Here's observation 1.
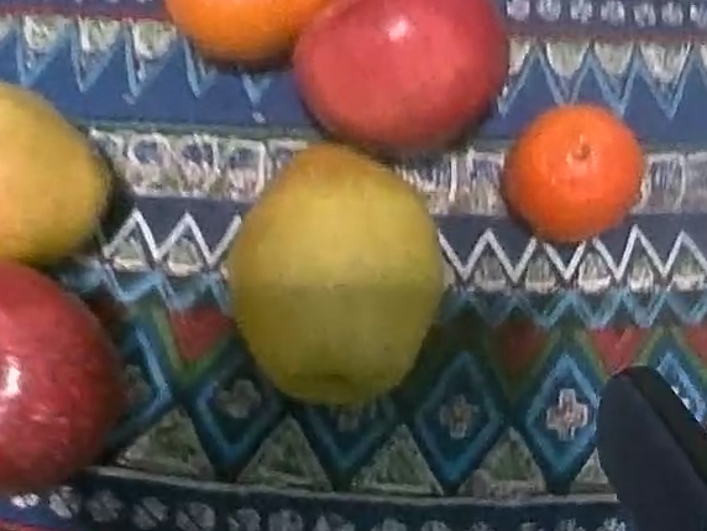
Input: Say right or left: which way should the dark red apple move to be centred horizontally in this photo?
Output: right
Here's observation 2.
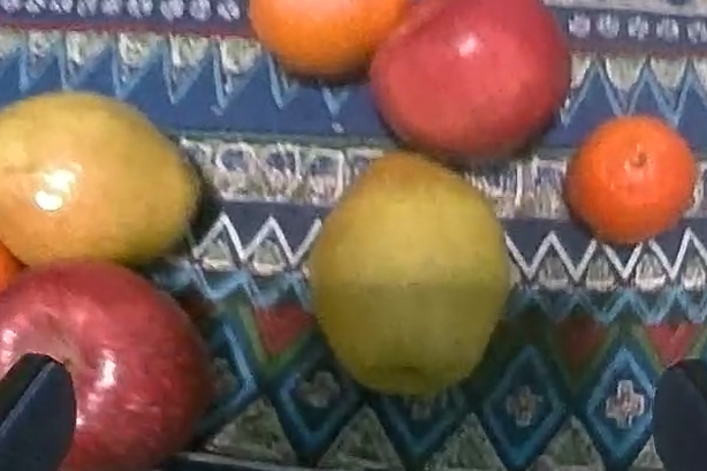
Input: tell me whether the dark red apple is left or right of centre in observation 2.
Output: left
